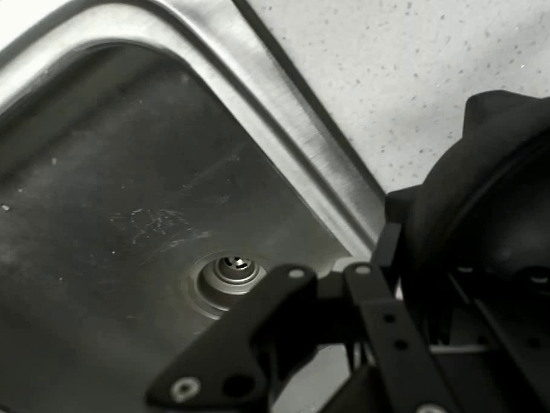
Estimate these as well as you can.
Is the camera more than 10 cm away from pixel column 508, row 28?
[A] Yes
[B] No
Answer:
A
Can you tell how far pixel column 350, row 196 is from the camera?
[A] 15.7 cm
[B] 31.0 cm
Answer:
B
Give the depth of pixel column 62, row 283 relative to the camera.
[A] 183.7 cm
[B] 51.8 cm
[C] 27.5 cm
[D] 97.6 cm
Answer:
B
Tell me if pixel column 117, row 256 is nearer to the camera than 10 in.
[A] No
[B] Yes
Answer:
A
